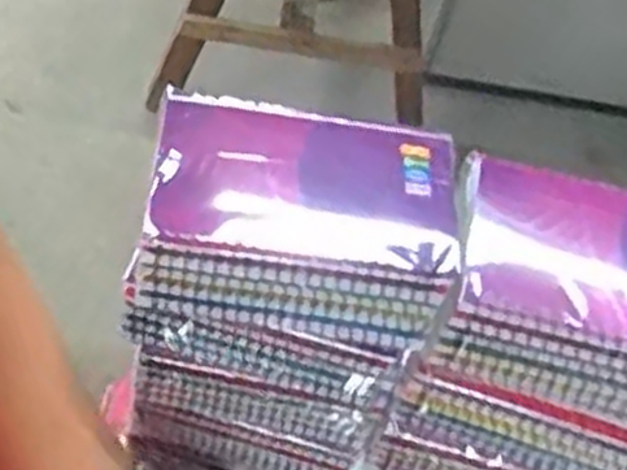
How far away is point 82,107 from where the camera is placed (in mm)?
1770

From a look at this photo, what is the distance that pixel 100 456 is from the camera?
42.6 cm

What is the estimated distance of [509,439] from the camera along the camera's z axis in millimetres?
487

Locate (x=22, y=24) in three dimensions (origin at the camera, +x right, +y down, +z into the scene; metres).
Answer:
(-0.595, -0.434, 1.967)

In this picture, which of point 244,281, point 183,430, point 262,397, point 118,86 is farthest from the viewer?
point 118,86

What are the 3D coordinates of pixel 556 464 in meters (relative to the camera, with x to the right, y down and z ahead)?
(0.117, 0.111, 0.494)

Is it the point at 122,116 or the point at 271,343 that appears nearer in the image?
the point at 271,343

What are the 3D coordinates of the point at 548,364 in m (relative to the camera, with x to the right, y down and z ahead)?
(0.099, 0.055, 0.436)

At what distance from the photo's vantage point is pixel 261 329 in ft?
1.50

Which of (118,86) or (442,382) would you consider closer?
(442,382)

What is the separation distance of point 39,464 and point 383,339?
163 millimetres

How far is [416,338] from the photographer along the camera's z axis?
1.459 feet

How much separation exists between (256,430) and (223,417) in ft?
0.07

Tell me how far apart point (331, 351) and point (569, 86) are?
178.6 cm

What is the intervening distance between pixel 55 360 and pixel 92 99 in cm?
141.8

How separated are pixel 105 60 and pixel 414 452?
1.52 metres

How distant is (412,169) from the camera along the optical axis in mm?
445

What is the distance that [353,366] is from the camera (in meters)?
0.47

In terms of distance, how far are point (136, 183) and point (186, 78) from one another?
8.28 inches

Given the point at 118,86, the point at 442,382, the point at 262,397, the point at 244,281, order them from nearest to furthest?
the point at 244,281 → the point at 442,382 → the point at 262,397 → the point at 118,86

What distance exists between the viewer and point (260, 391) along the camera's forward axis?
0.51m

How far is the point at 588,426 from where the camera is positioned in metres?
0.46

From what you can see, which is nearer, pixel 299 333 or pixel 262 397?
pixel 299 333
